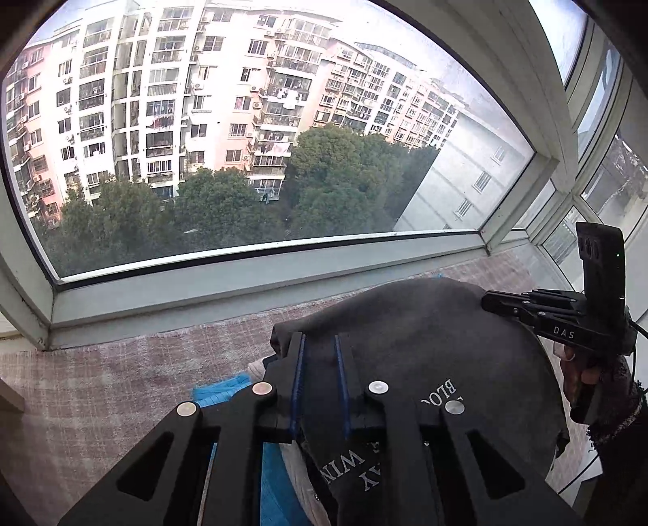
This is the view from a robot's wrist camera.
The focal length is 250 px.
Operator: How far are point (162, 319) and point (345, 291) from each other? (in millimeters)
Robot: 223
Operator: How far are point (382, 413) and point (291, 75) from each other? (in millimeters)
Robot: 232
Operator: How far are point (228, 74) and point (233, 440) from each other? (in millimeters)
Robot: 220
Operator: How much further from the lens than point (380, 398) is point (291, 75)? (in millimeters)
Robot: 85
